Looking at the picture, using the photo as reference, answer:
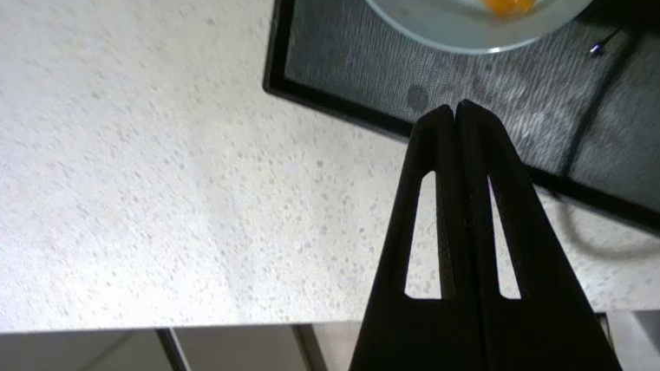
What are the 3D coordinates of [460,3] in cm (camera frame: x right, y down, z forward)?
(6.0, -8.4, 24.5)

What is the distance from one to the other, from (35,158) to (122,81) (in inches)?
4.52

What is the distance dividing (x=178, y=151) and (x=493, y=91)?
0.21 metres

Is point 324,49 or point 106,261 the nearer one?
point 324,49

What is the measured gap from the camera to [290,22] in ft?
1.01

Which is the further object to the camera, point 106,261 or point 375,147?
point 106,261

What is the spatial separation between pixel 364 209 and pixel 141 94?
0.17 meters

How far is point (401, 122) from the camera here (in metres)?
0.30

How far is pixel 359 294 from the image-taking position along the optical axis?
349 millimetres

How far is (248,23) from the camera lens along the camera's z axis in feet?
1.05

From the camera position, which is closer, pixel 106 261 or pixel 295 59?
pixel 295 59

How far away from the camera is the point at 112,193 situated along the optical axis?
16.46 inches

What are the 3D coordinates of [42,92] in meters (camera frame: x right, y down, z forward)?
(-0.198, -0.066, 0.417)

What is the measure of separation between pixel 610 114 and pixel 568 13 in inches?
2.62

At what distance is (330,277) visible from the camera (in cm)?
35.5

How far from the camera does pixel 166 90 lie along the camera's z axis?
0.36 m

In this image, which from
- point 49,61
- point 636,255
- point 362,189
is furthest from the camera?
point 49,61

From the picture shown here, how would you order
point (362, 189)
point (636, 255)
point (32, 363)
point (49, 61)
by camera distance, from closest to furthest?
point (636, 255), point (362, 189), point (49, 61), point (32, 363)

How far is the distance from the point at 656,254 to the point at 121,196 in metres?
0.34

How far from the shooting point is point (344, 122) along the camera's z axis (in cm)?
30.8

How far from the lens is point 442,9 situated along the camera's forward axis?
243 millimetres

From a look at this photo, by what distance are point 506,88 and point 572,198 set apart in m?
0.07

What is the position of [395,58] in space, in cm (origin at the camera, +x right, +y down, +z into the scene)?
(3.6, -6.7, 28.9)
